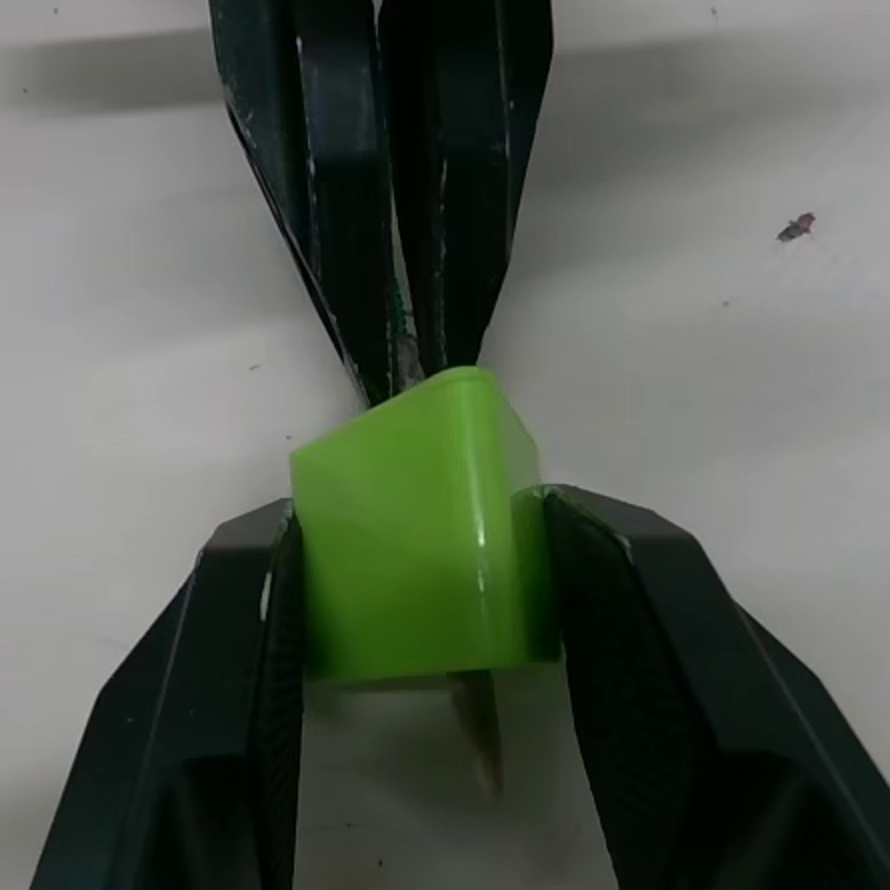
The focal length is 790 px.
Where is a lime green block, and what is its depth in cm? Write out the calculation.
Location: (419, 499)
Edge pixels: (404, 392), (434, 672)
Apparent size = sqrt((434 - 404)^2 + (672 - 392)^2) = 282 px
Real size: about 2.9 cm
Distance from the camera = focal length * real size / apparent size = 790 * 2.9 / 282 = 8.1 cm
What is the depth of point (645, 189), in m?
0.116
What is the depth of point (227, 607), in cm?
6.9
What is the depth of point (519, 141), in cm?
8.3
